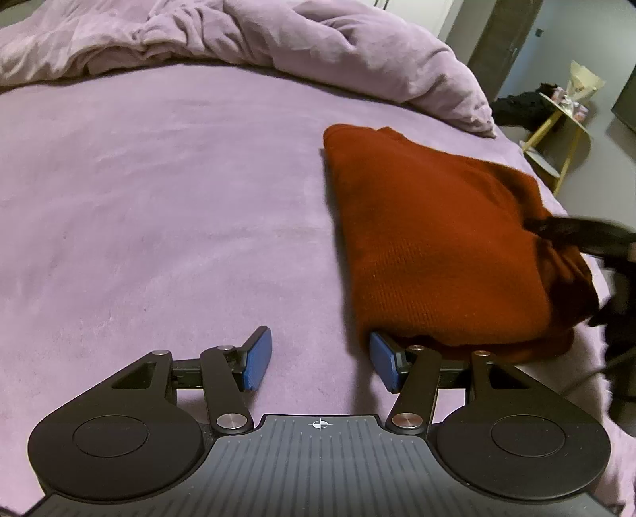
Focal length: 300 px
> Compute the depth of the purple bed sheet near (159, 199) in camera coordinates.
Roughly 21 centimetres.
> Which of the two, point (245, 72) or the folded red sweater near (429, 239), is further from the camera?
That's point (245, 72).
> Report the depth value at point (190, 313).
I'd estimate 16 centimetres.
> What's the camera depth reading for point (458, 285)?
The camera is 15 centimetres from point (458, 285).
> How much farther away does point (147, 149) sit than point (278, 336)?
Just about 9 centimetres.
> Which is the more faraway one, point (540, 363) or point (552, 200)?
Point (552, 200), by depth.
